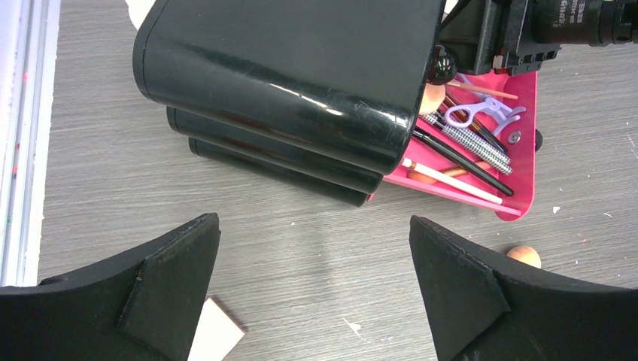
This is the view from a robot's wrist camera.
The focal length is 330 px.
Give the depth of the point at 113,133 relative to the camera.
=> The depth is 0.381 m.
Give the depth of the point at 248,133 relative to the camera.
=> The depth is 0.269 m.
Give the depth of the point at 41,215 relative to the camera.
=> The depth is 0.351 m.
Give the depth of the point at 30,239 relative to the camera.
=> The depth is 0.346 m.
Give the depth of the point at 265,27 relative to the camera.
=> The depth is 0.214 m.
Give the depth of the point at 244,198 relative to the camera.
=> The depth is 0.369 m.
